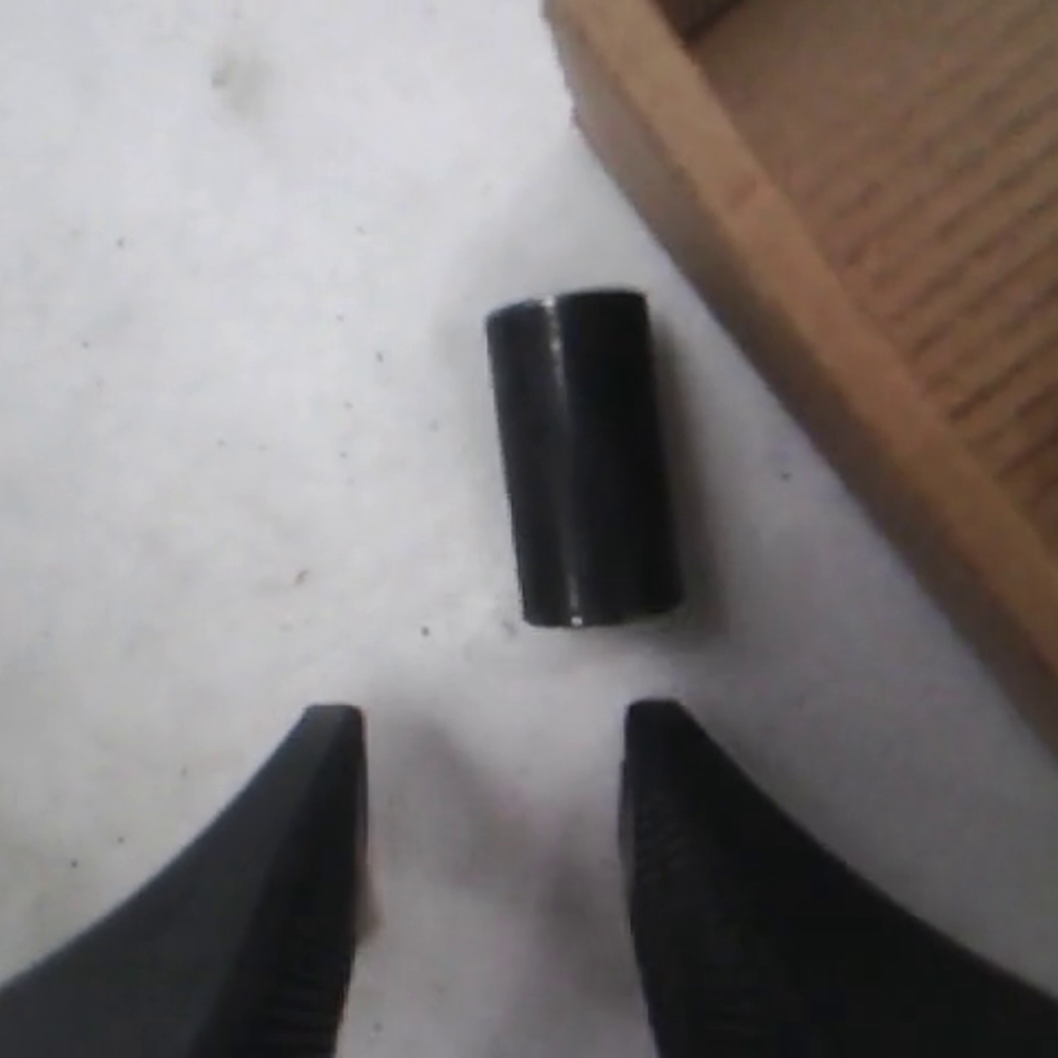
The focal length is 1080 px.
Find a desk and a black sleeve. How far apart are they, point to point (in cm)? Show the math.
Desk: at (100, 329), depth: about 12.8 cm
Black sleeve: at (583, 461), depth: about 11.0 cm
Gap across the image: about 5.8 cm
Depth gap = 12.8 - 11.0 = 1.8 cm
Total distance = sqrt(gap across the image^2 + depth gap^2) = sqrt(5.8^2 + 1.8^2) = 6.1 cm
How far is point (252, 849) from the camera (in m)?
0.084
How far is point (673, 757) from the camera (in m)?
0.100
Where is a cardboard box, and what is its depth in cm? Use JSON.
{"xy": [770, 278], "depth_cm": 8.3}
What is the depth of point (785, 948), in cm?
7.2
